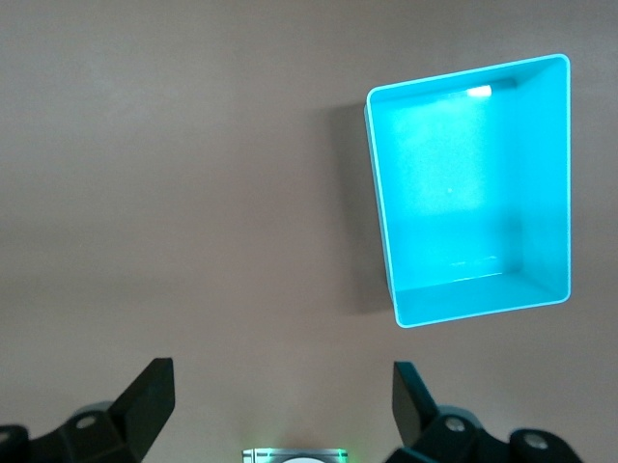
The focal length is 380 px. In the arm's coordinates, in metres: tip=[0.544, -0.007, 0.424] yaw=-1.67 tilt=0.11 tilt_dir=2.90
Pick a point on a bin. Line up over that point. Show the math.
Bin: pixel (381, 211)
Spot straight below the gripper: (305, 210)
Offset right in the image ≈ 0.109 m
Offset up in the image ≈ 0.006 m
Image right, in the arm's axes = (cos(yaw), sin(yaw)) = (cos(-1.67), sin(-1.67)) = (-0.099, -0.995)
Image up, in the arm's axes = (-sin(yaw), cos(yaw)) = (0.995, -0.099)
Move = offset right × image right + offset up × image up = 0.109 × (-0.099, -0.995) + 0.006 × (0.995, -0.099) = (-0.005, -0.109) m
Target = tip + move = (0.544, -0.007) + (-0.005, -0.109) = (0.539, -0.116) m
Distance to move = √((-0.005)² + (-0.109)²) = 0.109 m
Already lined up (within 0.02 m)? 0.109 ≥ 0.02, so no
